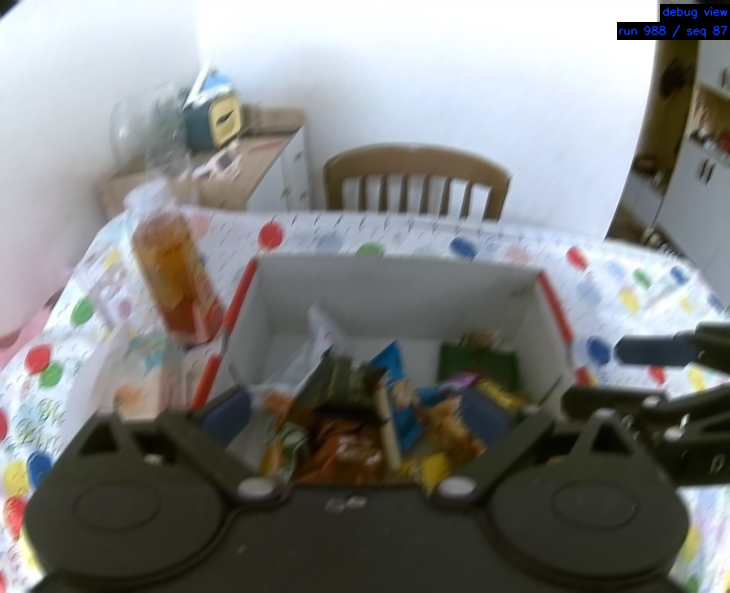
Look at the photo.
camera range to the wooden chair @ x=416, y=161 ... 29 inches
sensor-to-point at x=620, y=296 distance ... 16 inches
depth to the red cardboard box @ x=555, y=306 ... 10 inches
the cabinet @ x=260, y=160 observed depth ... 27 inches
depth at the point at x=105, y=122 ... 19 inches
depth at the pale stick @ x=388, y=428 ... 10 inches
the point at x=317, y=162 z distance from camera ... 43 inches
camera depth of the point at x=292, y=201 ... 35 inches
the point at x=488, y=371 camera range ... 13 inches
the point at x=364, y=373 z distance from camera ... 10 inches
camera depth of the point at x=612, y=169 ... 38 inches
